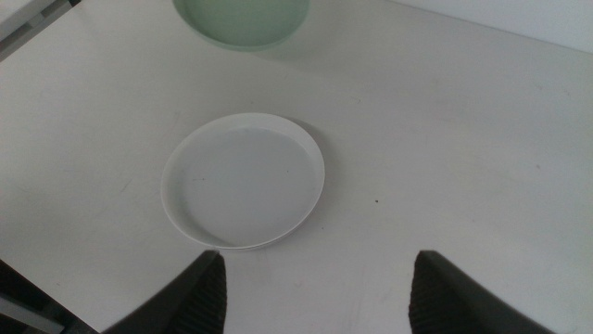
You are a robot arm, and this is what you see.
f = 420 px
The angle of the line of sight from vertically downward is 35 deg.
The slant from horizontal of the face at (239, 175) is 0 deg.
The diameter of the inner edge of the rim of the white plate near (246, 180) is 18 centimetres.
